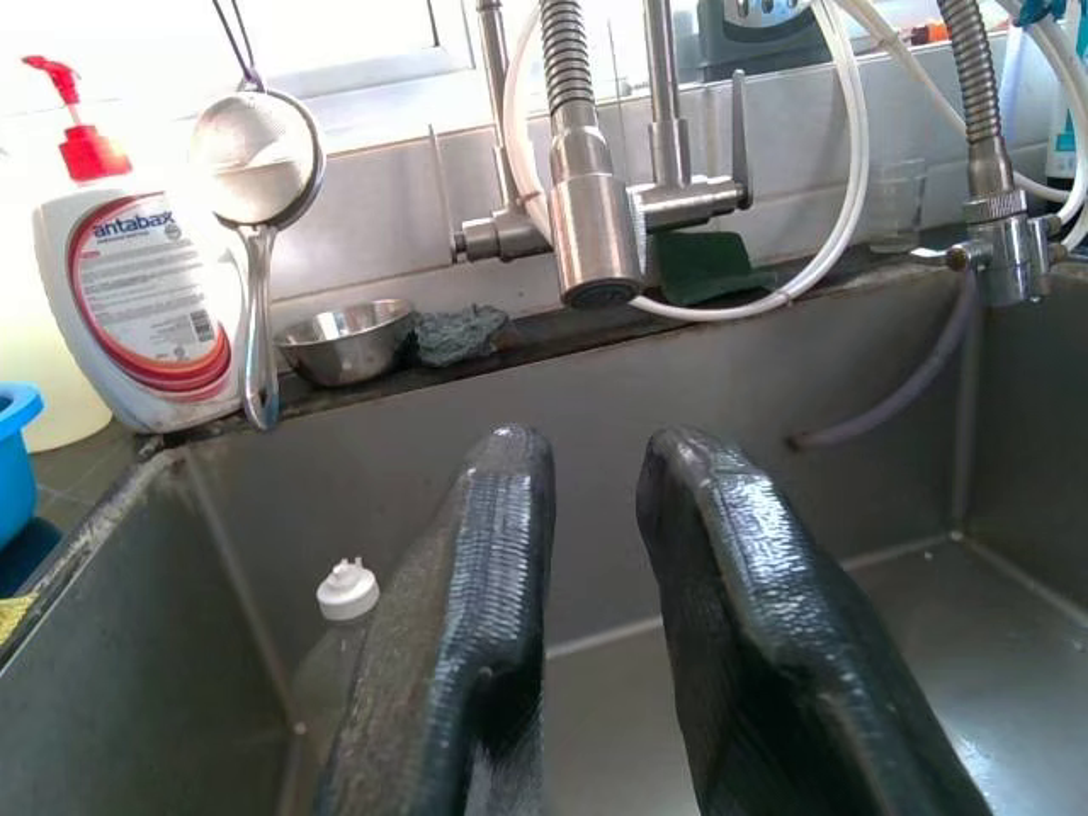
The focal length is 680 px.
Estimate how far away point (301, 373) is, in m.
0.402
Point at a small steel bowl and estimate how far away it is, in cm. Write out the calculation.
Location: (342, 347)
Edges: (287, 361), (412, 328)
Span in pixels = sqrt((412 - 287)**2 + (361 - 328)**2) = 129 px
Real span ~ 7.5 cm
Depth = focal length * real span / span in pixels = 680 * 7.5 / 129 = 39.5 cm
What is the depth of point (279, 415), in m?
0.393
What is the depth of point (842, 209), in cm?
45.9
